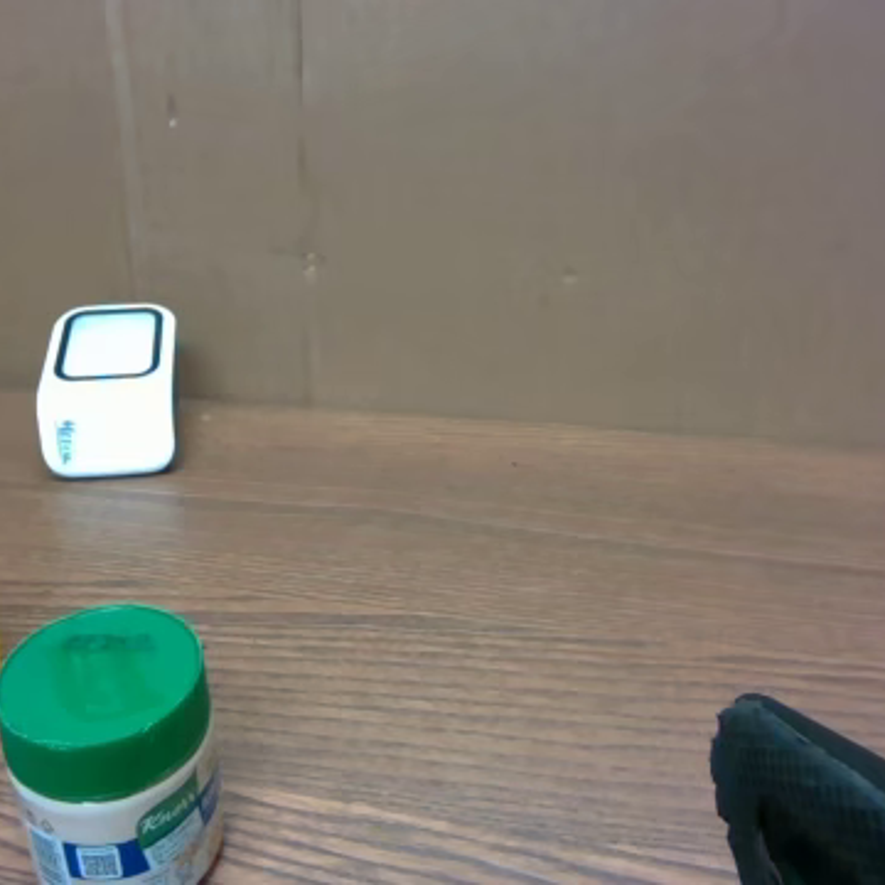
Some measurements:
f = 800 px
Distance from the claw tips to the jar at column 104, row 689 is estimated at 7in.
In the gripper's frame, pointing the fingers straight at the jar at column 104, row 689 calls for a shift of 3in to the left and 4in down.
